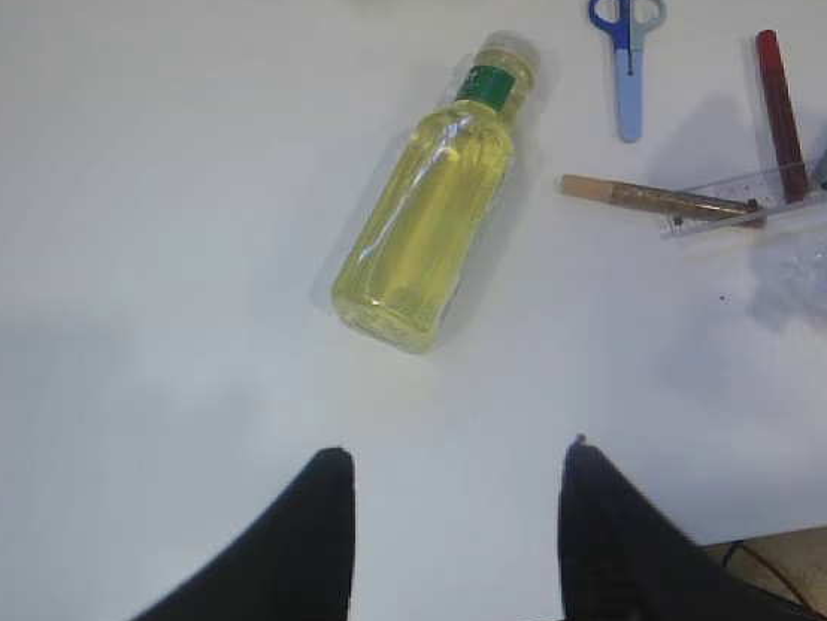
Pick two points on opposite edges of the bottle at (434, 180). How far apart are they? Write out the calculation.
Actual size ≈ 5.7 cm
Endpoints: (398, 164), (491, 205)
Size in pixels = √((491 - 398)² + (205 - 164)²) = 102 px
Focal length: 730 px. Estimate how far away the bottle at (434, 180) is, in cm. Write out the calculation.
Distance = focal length · actual size / size in pixels = 730 · 5.7 / 102 = 40.8 cm
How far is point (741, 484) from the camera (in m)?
0.415
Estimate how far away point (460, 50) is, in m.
0.506
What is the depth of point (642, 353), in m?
0.438
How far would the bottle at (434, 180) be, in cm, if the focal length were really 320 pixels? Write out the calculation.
Distance = focal length · actual size / size in pixels = 320 · 5.7 / 102 = 17.9 cm
